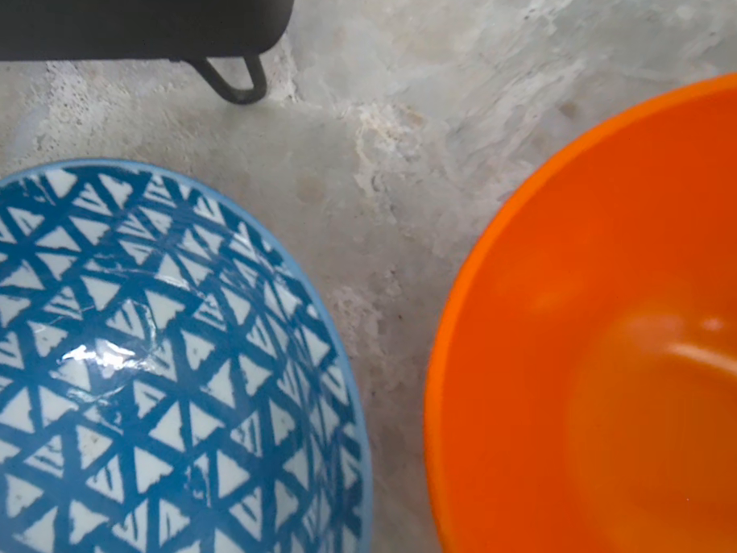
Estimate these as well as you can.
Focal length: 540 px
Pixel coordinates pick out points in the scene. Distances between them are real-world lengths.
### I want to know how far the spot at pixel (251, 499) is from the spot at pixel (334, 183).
About 8.5 centimetres.

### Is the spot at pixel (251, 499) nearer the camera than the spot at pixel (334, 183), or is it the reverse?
The spot at pixel (251, 499).

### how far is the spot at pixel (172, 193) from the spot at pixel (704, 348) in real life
About 12.0 centimetres.

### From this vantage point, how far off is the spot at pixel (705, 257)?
About 13.0 centimetres.

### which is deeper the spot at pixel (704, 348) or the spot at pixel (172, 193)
The spot at pixel (704, 348).

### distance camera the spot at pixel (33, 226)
About 11.0 centimetres.

